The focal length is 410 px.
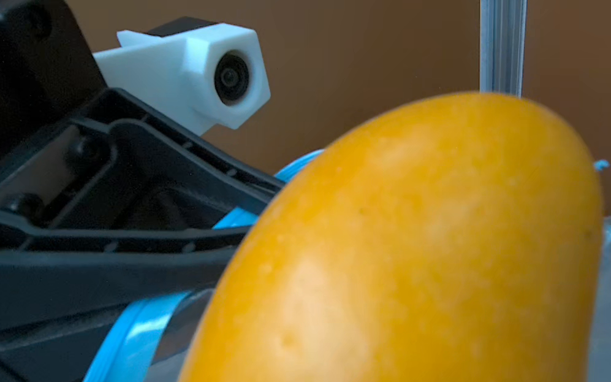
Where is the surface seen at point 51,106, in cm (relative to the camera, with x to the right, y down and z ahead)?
(-6.7, -2.1, 12.5)

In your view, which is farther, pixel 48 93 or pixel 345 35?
pixel 345 35

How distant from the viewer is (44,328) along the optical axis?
0.348 ft

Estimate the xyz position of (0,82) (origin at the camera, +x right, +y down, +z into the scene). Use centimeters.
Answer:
(-7.5, -2.5, 12.0)

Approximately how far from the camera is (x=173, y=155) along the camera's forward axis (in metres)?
0.126

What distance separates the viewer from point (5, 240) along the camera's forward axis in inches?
3.97

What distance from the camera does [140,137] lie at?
5.01 inches

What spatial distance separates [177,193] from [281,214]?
0.255 feet

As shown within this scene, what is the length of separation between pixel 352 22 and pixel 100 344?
0.457 meters

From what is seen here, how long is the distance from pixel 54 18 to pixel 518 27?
0.553 m

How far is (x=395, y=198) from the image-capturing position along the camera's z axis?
58 mm

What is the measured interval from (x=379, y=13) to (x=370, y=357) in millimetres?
507

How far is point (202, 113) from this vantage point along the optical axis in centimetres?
18.7

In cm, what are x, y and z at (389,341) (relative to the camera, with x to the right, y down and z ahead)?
(1.1, 1.8, 5.0)

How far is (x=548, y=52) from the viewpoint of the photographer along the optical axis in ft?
1.612

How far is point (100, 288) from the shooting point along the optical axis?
0.325 feet

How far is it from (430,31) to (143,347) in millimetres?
523

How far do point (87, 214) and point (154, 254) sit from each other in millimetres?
27

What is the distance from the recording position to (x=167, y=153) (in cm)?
12.7
